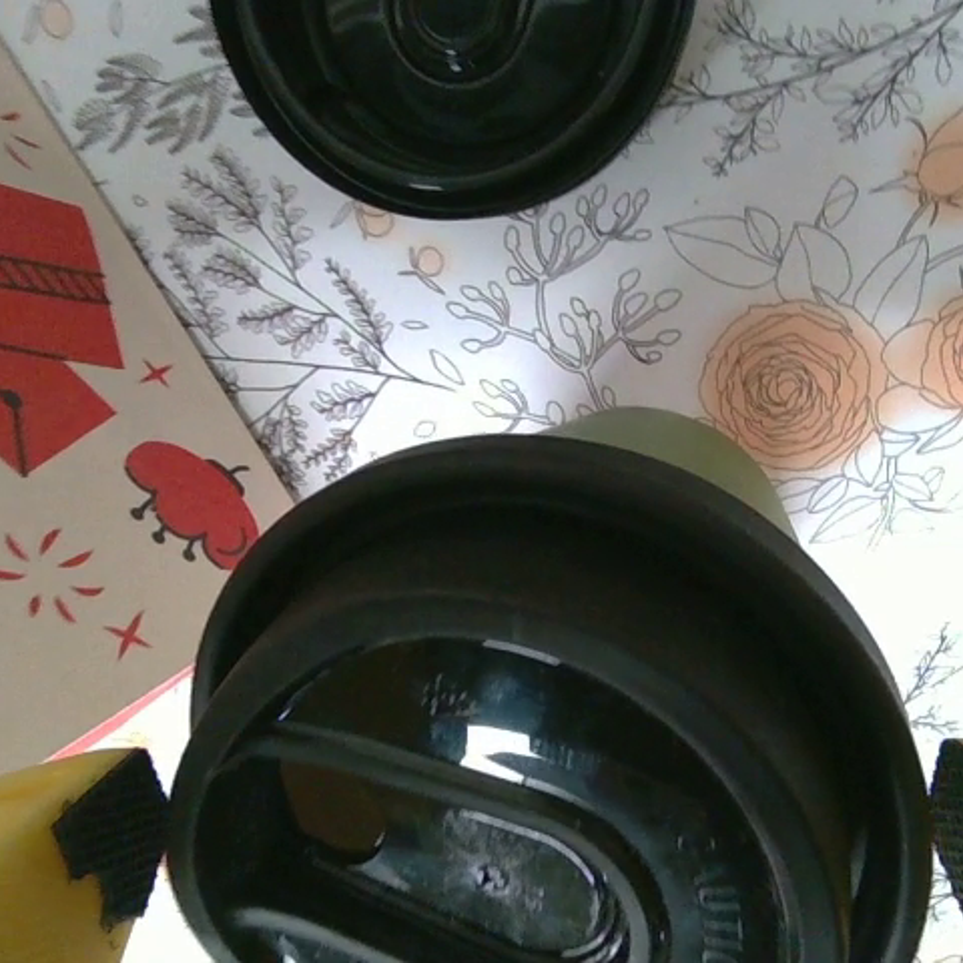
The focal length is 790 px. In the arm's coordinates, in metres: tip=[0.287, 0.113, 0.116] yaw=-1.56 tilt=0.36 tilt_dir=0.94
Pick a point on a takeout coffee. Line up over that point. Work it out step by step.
Takeout coffee: at (556, 701)
Where the gripper would land: (549, 779)
Offset right in the picture ≈ 0.003 m
Offset up in the picture ≈ 0.014 m
Picture right, in the arm's axes = (cos(yaw), sin(yaw)) = (cos(-1.56), sin(-1.56)) = (0.011, -1.000)
Picture up, in the arm's axes = (-sin(yaw), cos(yaw)) = (1.000, 0.011)
Move = offset right × picture right + offset up × picture up = 0.003 × (0.011, -1.000) + 0.014 × (1.000, 0.011) = (0.014, -0.003) m
New position = tip + move = (0.287, 0.113) + (0.014, -0.003) = (0.301, 0.110) m
Distance to move = √(0.014² + (-0.003)²) = 0.014 m
Lined up before the move (within 0.02 m)? 0.014 < 0.02, so yes
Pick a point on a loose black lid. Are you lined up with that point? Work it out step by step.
Loose black lid: at (454, 81)
Where the gripper would land: (549, 779)
Offset right in the picture ≈ -0.042 m
Offset up in the picture ≈ 0.099 m
Picture right, in the arm's axes = (cos(yaw), sin(yaw)) = (cos(-1.56), sin(-1.56)) = (0.011, -1.000)
Picture up, in the arm's axes = (-sin(yaw), cos(yaw)) = (1.000, 0.011)
Move = offset right × picture right + offset up × picture up = -0.042 × (0.011, -1.000) + 0.099 × (1.000, 0.011) = (0.099, 0.043) m
New position = tip + move = (0.287, 0.113) + (0.099, 0.043) = (0.386, 0.156) m
Distance to move = √(0.099² + 0.043²) = 0.108 m
Lined up (within 0.02 m)? 0.108 ≥ 0.02, so no
